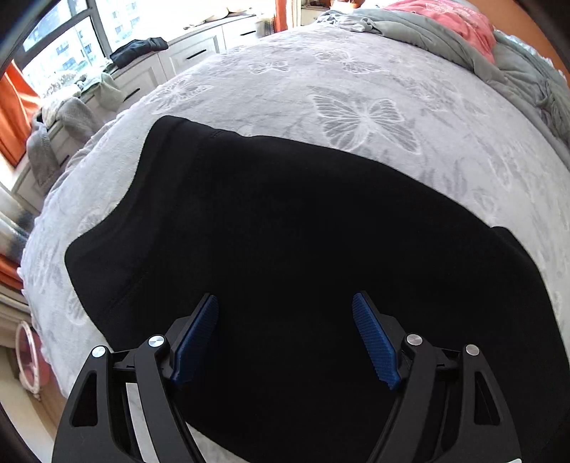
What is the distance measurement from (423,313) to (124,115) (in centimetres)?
45.2

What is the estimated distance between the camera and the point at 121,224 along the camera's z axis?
0.433ft

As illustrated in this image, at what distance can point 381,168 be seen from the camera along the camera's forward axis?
12.9 cm

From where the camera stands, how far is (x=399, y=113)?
0.712 feet

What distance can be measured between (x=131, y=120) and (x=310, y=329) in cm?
34.8

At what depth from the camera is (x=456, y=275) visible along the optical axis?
111mm

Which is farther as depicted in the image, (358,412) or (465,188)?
(465,188)

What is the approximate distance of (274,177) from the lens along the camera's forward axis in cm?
12.8

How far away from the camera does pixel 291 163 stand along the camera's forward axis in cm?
12.9

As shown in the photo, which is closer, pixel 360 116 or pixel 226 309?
pixel 226 309

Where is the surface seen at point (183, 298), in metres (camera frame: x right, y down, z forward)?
(-0.058, 0.034, 0.113)

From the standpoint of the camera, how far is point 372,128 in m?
0.200

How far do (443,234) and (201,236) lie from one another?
0.150 meters

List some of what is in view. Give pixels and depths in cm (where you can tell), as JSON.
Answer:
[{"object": "rumpled grey duvet", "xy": [445, 38]}, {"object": "grey butterfly bedspread", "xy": [356, 89], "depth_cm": 23.8}, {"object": "black pants", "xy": [285, 232], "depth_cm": 12.2}]

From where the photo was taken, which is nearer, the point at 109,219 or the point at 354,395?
the point at 354,395

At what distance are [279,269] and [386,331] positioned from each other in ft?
0.207

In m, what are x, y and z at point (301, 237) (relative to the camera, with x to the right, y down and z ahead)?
(0.008, -0.001, 0.122)

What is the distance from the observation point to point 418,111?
224 millimetres
